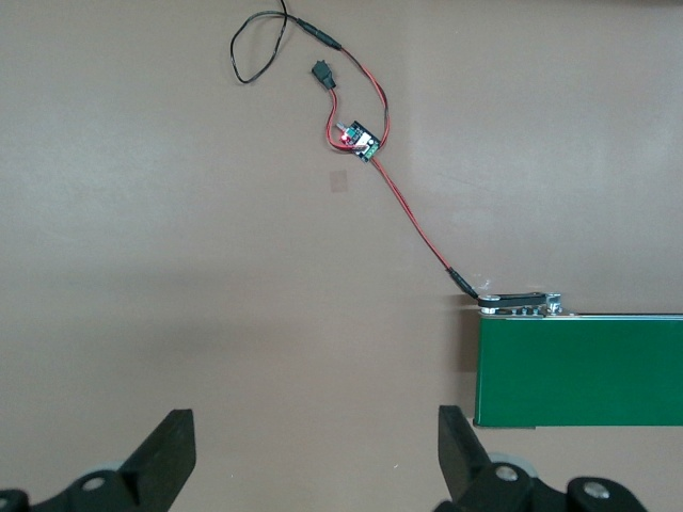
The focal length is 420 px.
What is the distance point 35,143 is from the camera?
0.57 metres

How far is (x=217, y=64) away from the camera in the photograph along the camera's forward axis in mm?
559

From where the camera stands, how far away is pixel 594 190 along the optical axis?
589mm

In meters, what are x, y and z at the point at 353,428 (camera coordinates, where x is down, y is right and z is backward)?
(0.254, 0.013, -0.626)

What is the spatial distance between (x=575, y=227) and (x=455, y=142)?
216 mm

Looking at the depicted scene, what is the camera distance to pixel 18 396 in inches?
23.91

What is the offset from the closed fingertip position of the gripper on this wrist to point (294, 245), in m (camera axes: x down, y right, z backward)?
(-0.084, -0.062, -0.427)

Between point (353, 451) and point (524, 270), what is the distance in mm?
374

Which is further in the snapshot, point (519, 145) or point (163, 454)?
point (519, 145)

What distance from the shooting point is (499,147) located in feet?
1.90

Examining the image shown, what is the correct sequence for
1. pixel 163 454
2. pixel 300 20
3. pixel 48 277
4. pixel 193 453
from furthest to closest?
pixel 48 277 → pixel 300 20 → pixel 193 453 → pixel 163 454

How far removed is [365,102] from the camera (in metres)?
0.57

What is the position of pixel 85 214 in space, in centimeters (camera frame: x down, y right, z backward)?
(-6.5, -36.6, -58.0)

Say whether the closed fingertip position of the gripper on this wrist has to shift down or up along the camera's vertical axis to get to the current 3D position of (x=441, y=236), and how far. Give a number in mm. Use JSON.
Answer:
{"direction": "up", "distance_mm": 97}

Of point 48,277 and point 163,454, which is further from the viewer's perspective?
point 48,277

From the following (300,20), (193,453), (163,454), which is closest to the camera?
(163,454)

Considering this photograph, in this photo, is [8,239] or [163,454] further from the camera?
[8,239]

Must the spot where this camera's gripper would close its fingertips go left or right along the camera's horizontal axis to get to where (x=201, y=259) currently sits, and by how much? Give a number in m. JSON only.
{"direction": "left", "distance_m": 0.195}

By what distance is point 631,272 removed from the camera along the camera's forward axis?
1.986ft

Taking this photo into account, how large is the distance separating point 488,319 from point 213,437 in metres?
0.44

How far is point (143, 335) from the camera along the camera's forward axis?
602mm

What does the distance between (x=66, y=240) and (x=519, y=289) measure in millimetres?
656

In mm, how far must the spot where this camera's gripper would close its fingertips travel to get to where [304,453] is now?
523

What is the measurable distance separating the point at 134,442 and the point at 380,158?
0.56 metres

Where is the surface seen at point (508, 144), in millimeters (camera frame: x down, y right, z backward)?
(-164, 230, -579)

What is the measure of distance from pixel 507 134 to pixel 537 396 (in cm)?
36.1

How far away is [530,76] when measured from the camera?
22.37 inches
